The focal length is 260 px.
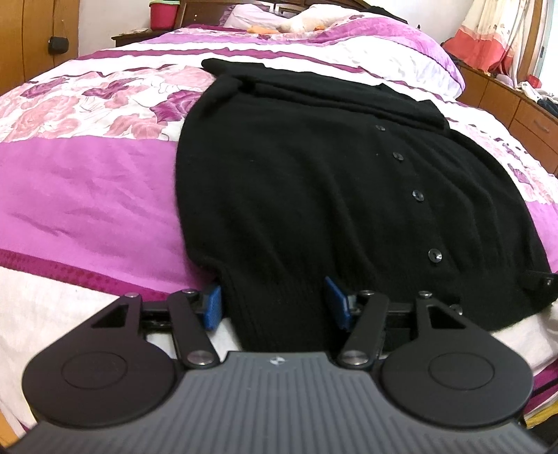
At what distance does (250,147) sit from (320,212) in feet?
0.257

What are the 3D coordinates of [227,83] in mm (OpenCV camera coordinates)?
(-60, -159, 274)

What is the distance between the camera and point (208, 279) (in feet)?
0.432

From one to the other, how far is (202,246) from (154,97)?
0.216 m

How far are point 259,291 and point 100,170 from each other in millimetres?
145

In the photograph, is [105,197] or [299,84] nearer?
[105,197]

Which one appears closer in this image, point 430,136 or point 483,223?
point 483,223

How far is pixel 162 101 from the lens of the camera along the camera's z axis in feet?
0.795

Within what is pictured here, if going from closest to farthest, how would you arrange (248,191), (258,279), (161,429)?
(161,429)
(258,279)
(248,191)

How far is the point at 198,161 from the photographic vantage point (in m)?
0.175

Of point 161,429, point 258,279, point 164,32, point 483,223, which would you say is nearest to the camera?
point 161,429

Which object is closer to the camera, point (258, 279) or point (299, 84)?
point (258, 279)

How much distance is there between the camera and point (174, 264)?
0.130m

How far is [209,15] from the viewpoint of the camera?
1.548 m

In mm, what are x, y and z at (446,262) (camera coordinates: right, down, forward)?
(120, 31, 156)

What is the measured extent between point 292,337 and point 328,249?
0.055 metres

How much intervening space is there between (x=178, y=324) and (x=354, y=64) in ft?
3.086

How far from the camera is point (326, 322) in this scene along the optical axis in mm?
122

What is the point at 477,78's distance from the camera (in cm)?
144.7

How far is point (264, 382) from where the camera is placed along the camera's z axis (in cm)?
5.1

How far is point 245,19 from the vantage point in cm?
153.7

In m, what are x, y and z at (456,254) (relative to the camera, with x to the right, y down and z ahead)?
(0.135, 0.027, 0.164)

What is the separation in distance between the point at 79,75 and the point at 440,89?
1.355m
